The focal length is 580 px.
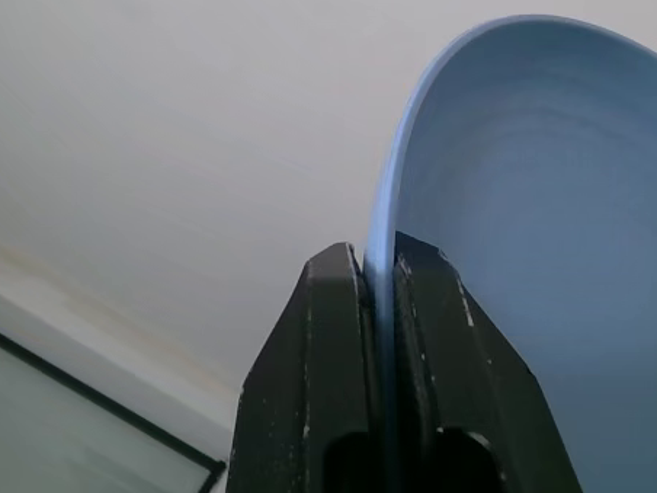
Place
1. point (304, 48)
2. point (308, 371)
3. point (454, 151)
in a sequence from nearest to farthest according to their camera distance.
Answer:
point (308, 371)
point (454, 151)
point (304, 48)

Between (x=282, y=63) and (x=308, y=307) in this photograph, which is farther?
(x=282, y=63)

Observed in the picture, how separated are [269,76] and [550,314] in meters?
0.703

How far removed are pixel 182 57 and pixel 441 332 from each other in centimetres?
84.1

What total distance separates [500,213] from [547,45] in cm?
4.6

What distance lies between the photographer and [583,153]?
163 mm

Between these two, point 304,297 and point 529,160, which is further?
point 529,160

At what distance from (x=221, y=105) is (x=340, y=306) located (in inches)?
32.93

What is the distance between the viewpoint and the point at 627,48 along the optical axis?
6.33 inches

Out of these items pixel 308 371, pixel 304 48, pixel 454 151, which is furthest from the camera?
pixel 304 48

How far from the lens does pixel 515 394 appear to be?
66 mm

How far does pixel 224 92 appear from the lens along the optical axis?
84.4 centimetres

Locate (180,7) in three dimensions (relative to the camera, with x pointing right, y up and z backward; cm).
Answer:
(-20.4, 33.0, -77.3)

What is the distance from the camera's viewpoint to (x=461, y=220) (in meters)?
0.138

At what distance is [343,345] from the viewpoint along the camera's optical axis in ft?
0.226

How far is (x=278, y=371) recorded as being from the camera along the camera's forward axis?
68 millimetres

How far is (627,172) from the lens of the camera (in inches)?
6.81

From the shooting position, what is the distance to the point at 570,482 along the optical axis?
6.1 cm

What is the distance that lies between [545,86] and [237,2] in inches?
26.38

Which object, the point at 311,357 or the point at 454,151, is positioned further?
the point at 454,151

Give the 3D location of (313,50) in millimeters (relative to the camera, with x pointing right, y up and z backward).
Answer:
(-20, 258, -743)

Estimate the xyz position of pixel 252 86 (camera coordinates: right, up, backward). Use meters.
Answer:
(-0.110, 0.231, -0.815)

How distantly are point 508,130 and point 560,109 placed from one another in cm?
2.3
